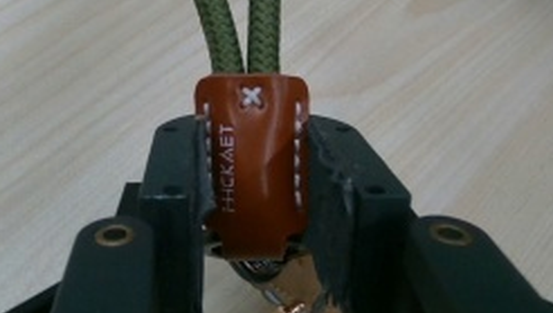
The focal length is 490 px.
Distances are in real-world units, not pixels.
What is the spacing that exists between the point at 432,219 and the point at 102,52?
156mm

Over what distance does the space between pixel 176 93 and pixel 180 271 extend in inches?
4.94

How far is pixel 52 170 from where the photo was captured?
166 millimetres

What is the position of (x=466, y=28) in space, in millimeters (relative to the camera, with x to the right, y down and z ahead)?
(87, -60, 233)

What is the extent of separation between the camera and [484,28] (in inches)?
9.27

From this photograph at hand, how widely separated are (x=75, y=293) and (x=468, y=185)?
170 millimetres

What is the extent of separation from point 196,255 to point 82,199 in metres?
0.103

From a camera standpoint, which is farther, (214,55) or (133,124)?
(133,124)

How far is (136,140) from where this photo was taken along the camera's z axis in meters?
0.177

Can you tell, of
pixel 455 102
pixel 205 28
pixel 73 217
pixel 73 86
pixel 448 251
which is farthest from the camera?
pixel 455 102

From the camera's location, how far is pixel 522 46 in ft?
0.769

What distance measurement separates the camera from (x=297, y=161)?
9.4cm

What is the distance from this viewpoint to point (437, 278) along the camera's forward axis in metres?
0.064

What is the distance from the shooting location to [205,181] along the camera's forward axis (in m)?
0.087

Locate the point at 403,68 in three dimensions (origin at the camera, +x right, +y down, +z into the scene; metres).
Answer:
(0.054, -0.038, 0.216)

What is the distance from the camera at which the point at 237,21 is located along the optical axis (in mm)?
210

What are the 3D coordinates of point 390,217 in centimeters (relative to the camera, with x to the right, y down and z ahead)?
(1.6, 0.9, 7.6)

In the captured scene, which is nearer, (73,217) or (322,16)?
(73,217)

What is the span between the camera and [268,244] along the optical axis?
0.093m

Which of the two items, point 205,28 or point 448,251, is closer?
point 448,251

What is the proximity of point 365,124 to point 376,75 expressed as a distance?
0.026 metres

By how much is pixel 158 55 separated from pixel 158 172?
12.9cm

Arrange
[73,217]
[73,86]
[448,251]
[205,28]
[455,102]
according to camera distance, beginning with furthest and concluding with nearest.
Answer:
[455,102] → [73,86] → [73,217] → [205,28] → [448,251]
